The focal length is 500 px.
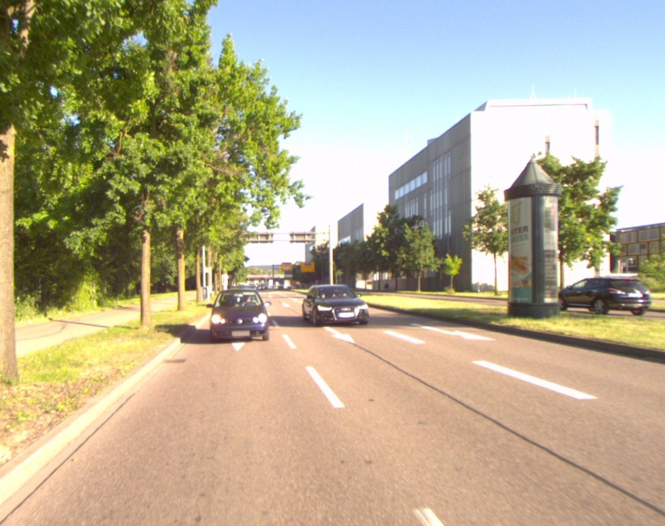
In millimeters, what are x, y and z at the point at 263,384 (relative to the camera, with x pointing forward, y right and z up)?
(8435, -1229, -2084)

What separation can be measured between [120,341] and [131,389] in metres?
6.61

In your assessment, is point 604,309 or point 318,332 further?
point 604,309

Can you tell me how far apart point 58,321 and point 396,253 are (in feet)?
189

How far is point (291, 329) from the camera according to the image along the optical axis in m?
18.3

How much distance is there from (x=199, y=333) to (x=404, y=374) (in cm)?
987

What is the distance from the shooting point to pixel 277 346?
13486mm

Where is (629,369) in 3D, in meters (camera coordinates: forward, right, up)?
(9.78, 5.06, -1.89)

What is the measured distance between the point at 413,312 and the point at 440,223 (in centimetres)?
5959

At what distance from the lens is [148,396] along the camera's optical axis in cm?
742

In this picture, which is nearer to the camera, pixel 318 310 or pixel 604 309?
pixel 318 310

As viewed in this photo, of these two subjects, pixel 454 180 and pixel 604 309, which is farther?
pixel 454 180

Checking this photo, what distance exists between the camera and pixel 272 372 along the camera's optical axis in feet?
31.5

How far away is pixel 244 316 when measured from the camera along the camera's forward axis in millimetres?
13175

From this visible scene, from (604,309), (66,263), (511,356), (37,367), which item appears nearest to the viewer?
(37,367)

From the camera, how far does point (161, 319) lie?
21.7 metres

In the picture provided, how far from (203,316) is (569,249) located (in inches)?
1012

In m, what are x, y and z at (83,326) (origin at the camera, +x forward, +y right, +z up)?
(17.59, -9.51, -2.38)

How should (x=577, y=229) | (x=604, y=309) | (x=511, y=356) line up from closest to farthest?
(x=511, y=356) → (x=604, y=309) → (x=577, y=229)

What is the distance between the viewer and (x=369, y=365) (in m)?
10.2

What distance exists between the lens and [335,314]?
1817cm

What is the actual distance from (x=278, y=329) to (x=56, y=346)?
8013 mm

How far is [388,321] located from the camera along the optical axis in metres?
20.7
